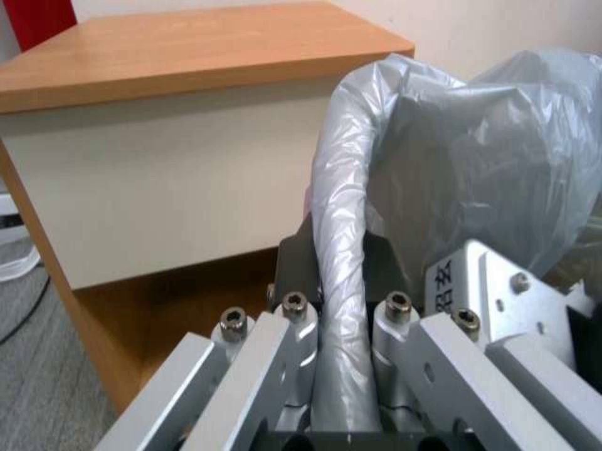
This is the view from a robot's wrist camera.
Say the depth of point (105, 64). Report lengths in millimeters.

274 millimeters

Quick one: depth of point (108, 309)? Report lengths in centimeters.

40.2 centimeters

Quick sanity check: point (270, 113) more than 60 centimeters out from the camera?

no

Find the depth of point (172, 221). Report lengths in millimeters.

320 millimeters

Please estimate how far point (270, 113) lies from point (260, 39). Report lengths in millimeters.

74 millimeters

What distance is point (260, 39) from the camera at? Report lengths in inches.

12.6 inches

